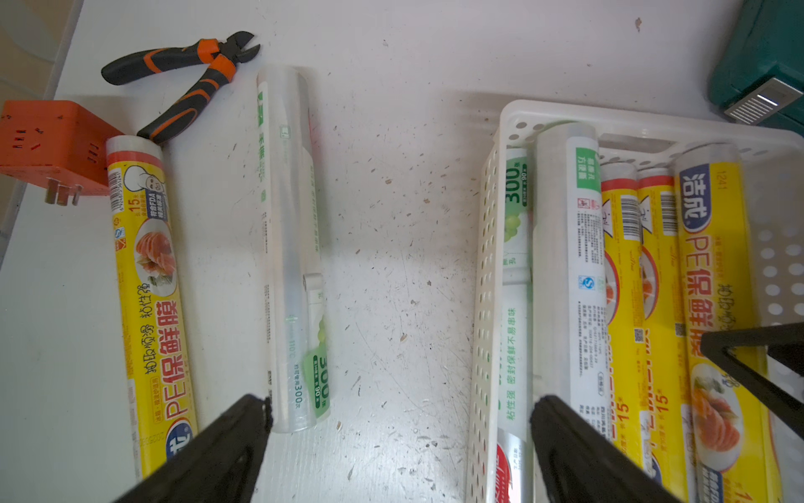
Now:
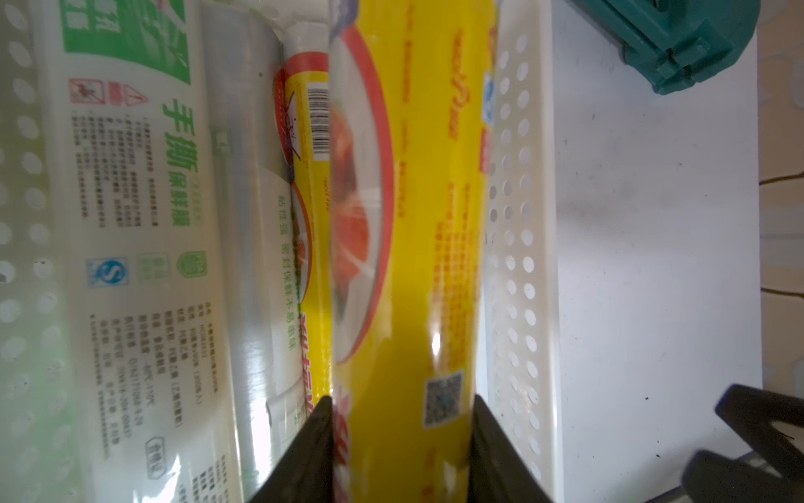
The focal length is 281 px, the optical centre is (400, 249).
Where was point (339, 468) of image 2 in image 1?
moved
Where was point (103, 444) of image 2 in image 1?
[580, 367]
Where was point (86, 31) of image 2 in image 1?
[585, 179]
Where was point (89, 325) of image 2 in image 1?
[577, 306]
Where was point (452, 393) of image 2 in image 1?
moved
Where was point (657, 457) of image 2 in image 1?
out of view
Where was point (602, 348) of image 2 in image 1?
out of view
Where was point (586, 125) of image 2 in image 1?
out of view
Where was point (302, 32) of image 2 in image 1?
[618, 168]
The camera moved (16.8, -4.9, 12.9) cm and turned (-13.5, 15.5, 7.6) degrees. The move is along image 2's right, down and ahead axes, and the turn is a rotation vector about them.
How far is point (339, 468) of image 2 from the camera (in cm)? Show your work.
Same point in image 1: it moved, so can't triangulate
Depth ≈ 7.0 cm
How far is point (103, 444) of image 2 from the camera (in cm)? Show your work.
Same point in image 1: (580, 367)
Lens distortion: small, but non-square pixels can throw off triangulation
Depth ≈ 9.3 cm
